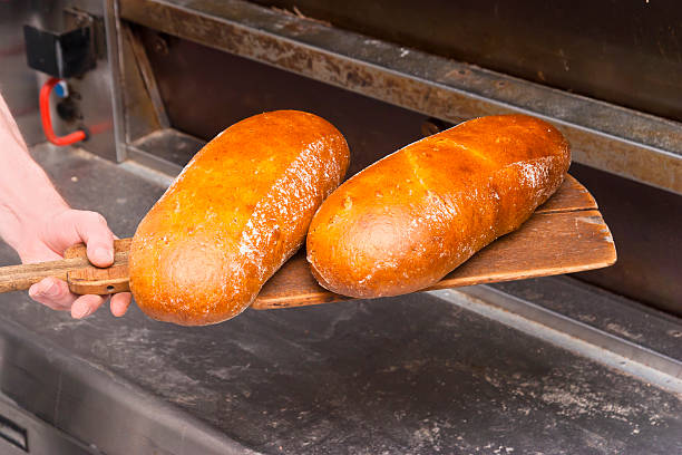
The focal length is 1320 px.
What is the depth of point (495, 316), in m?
1.723
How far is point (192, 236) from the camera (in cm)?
131.7
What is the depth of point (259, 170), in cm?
137.5
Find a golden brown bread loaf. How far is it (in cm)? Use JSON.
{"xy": [434, 204], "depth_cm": 134.2}
